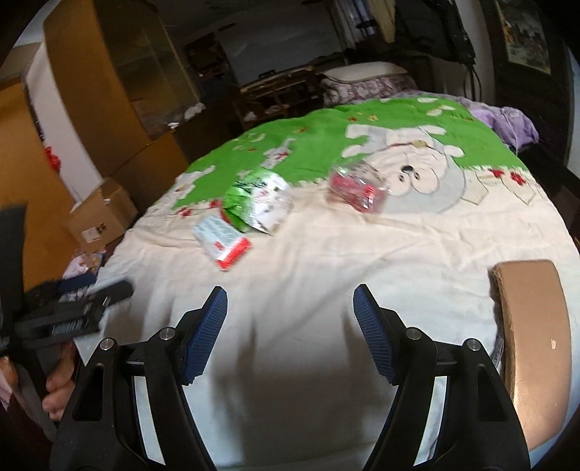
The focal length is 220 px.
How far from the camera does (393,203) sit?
24.1cm

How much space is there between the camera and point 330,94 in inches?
64.46

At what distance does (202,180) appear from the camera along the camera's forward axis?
524 millimetres

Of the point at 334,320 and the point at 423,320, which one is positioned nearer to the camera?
the point at 423,320

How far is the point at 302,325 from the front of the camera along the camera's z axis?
0.171 meters

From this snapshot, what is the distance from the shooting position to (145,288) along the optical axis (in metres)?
0.288

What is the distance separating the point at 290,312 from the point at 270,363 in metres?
0.050

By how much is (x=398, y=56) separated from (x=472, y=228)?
245.1 cm

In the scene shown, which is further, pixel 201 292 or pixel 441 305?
pixel 201 292

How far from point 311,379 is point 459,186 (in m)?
0.269

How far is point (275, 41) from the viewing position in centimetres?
269.0

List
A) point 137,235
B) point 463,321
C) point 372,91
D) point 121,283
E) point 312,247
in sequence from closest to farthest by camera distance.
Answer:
point 463,321
point 121,283
point 312,247
point 137,235
point 372,91

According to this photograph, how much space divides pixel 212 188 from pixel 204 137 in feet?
3.180

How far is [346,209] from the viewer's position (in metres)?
0.253

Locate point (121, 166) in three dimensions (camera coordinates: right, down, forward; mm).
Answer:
(-884, -334, 881)

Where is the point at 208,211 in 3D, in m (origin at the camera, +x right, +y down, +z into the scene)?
(-0.151, -0.036, 0.384)

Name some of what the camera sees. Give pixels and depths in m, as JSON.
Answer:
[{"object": "bed", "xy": [326, 261], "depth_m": 0.215}]

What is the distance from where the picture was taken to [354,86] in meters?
1.484
